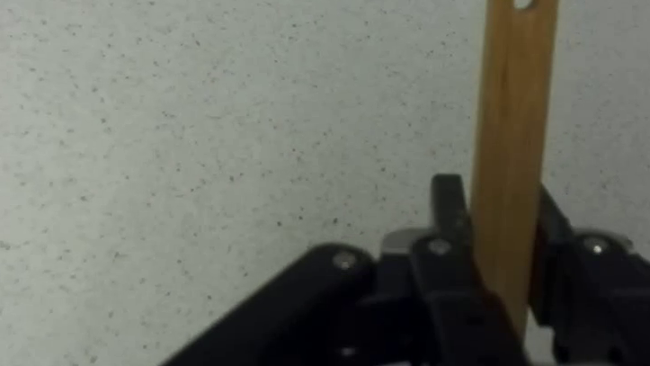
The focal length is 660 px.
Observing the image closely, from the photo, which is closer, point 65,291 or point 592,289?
point 592,289

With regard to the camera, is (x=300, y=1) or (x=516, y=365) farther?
(x=300, y=1)

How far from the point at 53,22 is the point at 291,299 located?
0.22 metres

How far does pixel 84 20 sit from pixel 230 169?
0.300 ft

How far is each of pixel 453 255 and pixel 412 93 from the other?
23.7 centimetres

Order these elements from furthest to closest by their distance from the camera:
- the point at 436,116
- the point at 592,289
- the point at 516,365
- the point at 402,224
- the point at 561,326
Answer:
the point at 436,116 > the point at 402,224 > the point at 561,326 > the point at 592,289 > the point at 516,365

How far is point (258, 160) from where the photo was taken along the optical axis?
0.30m

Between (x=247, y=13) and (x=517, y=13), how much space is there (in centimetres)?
22.1

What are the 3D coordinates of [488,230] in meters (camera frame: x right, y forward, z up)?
(0.034, 0.137, -0.010)

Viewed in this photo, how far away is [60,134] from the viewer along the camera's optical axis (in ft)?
0.90

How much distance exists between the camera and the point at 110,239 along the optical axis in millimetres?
270

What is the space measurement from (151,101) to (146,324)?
95mm

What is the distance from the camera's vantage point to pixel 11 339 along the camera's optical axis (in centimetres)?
24.8

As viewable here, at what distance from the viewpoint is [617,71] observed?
426 millimetres

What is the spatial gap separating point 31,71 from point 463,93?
0.22 metres

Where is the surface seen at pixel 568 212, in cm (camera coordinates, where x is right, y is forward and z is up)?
(13.7, 36.8, -1.7)

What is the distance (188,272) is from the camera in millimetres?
278

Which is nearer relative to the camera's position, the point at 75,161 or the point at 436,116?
the point at 75,161

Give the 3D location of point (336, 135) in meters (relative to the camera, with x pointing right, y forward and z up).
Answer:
(0.006, 0.325, 0.024)

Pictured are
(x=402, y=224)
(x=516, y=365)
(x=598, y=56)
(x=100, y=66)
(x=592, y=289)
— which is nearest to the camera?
(x=516, y=365)

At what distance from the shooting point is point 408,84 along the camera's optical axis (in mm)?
352

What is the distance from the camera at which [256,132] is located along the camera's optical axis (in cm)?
30.9

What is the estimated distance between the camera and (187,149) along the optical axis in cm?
29.3
